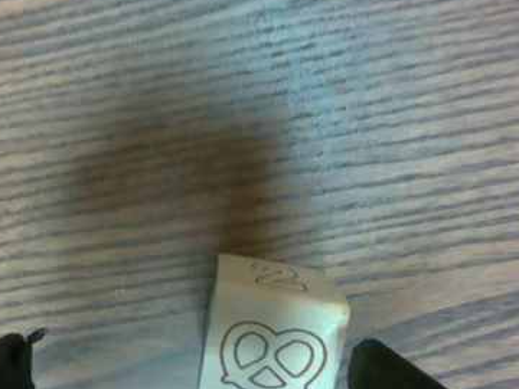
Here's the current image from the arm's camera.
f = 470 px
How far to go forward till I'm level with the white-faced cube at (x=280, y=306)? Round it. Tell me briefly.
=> The axial distance from the jaws to the white-faced cube at (x=280, y=306) is 1 cm.
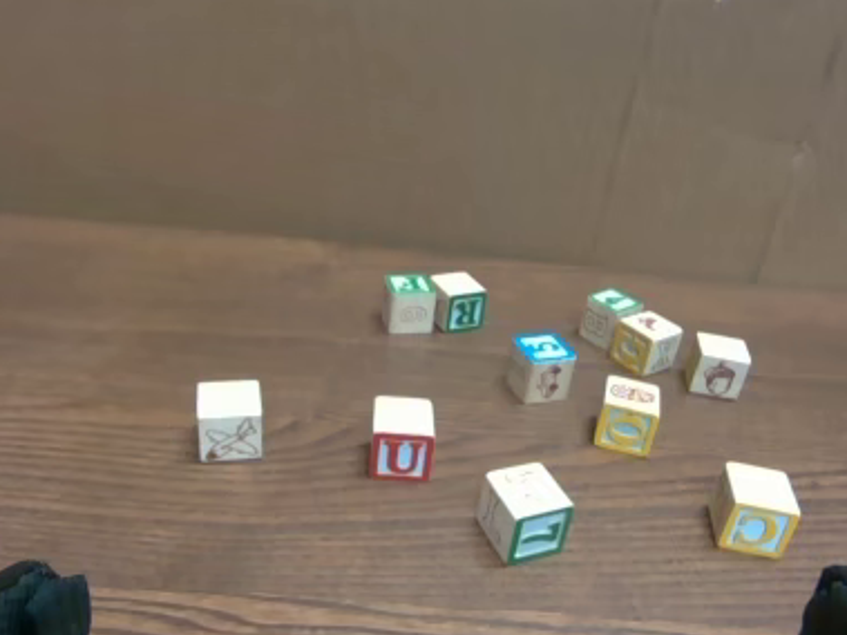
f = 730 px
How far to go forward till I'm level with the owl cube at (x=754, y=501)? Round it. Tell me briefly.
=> The axial distance from the jaws to the owl cube at (x=754, y=501) is 19 cm.
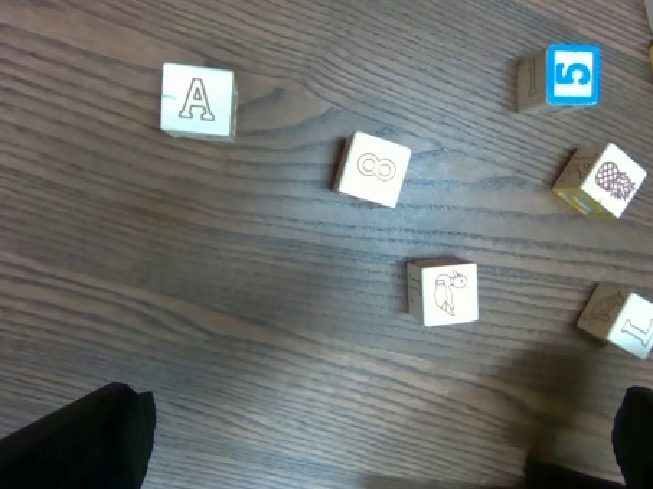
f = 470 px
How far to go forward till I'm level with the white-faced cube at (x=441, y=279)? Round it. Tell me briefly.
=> The axial distance from the jaws to the white-faced cube at (x=441, y=279) is 14 cm.
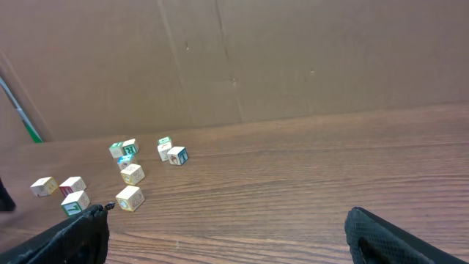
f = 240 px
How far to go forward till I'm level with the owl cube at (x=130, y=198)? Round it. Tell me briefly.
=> The axial distance from the jaws to the owl cube at (x=130, y=198) is 24 cm.
